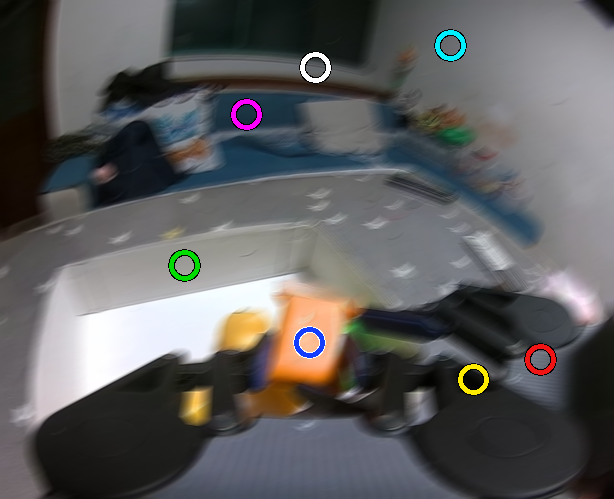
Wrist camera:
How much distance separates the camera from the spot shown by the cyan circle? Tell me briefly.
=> About 5.2 feet.
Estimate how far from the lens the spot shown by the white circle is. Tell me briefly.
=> Estimated at 7.0 feet.
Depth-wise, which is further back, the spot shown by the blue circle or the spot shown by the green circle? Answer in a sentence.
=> The spot shown by the green circle is further.
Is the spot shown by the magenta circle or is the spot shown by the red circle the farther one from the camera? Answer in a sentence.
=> The spot shown by the magenta circle is further away.
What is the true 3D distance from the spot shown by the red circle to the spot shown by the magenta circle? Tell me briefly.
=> Just about 6.2 feet.
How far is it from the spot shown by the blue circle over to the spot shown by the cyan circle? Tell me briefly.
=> Roughly 8.8 feet in a straight line.
